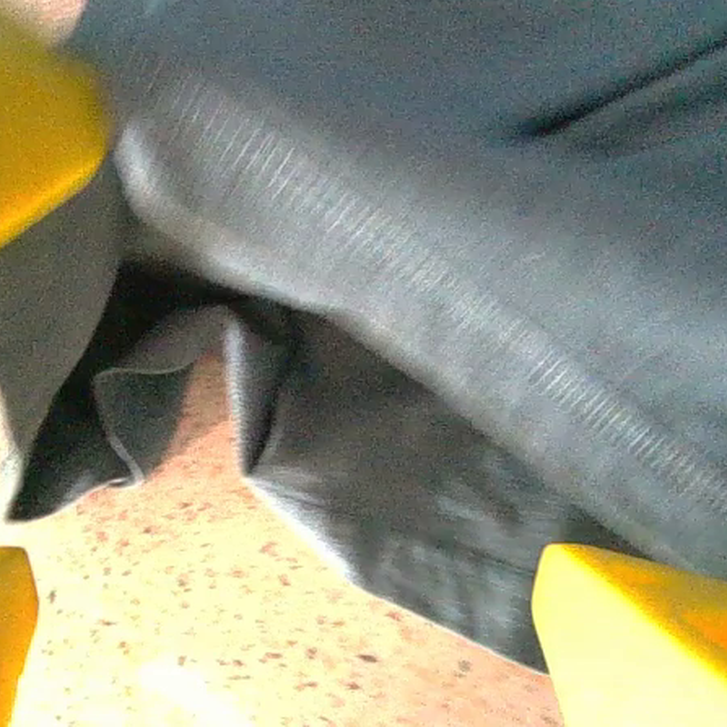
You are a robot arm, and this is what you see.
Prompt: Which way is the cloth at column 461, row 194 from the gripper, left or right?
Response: right

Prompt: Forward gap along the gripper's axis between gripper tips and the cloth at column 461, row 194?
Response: 44 mm

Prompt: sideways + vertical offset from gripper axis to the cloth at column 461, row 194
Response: right 31 mm, up 46 mm

